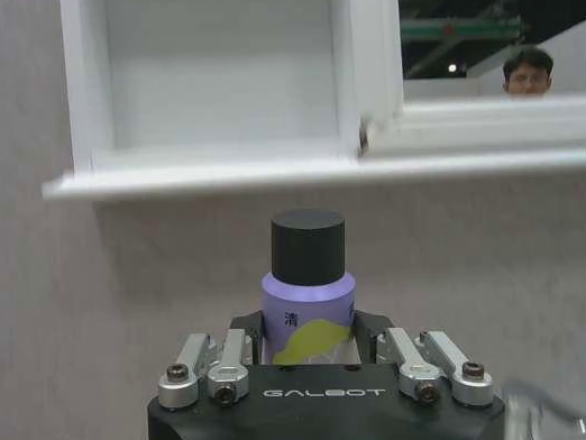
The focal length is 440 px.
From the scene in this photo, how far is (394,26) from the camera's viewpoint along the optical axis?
43.7cm

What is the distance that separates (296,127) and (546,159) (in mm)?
267

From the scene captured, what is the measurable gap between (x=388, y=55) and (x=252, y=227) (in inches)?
9.44

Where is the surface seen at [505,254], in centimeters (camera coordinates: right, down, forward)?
(27.1, 4.4, 56.1)

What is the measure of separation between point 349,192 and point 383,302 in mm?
142

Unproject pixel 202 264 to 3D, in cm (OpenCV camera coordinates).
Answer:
(-10.7, 5.3, 51.9)

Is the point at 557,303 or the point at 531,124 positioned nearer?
the point at 531,124

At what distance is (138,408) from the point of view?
524mm

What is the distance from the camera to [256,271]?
0.528 meters

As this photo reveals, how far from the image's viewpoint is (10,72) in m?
0.493

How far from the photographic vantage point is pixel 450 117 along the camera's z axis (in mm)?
445

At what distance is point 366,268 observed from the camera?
0.540 metres

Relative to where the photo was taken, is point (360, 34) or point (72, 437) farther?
point (72, 437)

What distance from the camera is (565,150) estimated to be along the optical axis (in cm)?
45.8

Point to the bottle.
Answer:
(308, 292)

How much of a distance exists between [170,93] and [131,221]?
15.4 cm

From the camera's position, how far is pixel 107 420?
1.704 feet
